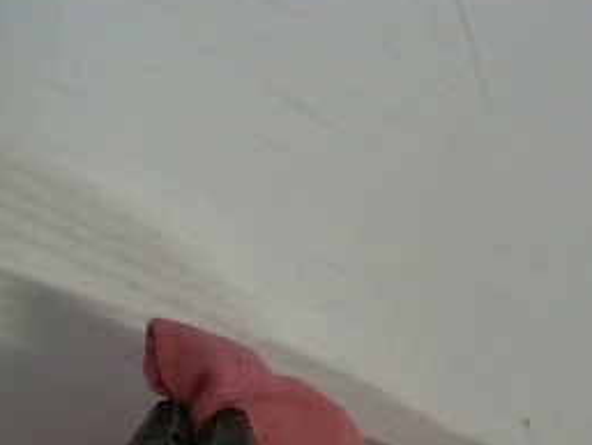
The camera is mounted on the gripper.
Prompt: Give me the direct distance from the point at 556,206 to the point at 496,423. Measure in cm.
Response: 6.0 centimetres

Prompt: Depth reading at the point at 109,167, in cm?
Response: 18.7 centimetres

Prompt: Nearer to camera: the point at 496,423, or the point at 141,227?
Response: the point at 141,227

